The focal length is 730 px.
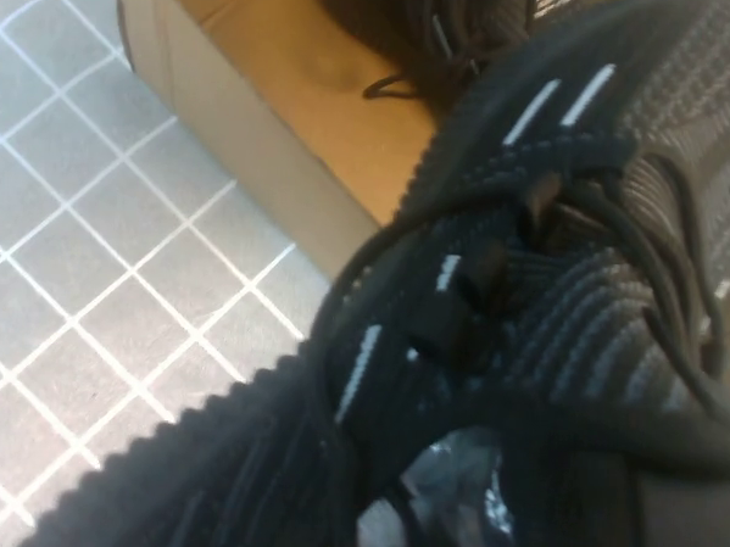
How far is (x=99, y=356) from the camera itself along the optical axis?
37.9 centimetres

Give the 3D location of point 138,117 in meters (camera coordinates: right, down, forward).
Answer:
(-0.126, -0.086, 0.409)

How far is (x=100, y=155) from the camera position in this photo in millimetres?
401

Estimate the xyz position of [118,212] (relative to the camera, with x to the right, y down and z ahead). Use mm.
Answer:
(-133, -33, 397)

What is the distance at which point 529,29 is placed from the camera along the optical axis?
14.24 inches

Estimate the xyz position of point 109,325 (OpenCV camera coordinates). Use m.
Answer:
(-0.133, 0.027, 0.384)

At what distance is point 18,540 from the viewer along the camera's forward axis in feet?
1.161

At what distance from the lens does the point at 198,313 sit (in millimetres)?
394

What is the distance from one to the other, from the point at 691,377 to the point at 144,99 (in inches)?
14.45

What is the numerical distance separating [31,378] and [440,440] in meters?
0.311

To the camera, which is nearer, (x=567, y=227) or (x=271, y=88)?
(x=567, y=227)

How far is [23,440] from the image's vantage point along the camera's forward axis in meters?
0.364

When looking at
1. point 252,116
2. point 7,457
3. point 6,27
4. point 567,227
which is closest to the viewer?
point 567,227

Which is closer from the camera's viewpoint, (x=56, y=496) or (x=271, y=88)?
(x=56, y=496)

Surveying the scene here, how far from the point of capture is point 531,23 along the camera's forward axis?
1.181ft

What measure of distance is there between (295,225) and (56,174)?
13.1cm

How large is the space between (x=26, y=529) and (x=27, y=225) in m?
0.152

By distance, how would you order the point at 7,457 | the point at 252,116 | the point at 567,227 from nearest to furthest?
the point at 567,227
the point at 252,116
the point at 7,457

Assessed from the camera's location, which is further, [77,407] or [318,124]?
[318,124]

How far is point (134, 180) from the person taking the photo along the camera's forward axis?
40.2cm

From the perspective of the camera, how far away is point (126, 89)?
0.411 metres

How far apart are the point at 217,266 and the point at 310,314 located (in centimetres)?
5.7

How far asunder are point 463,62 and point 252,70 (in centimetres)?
12.4
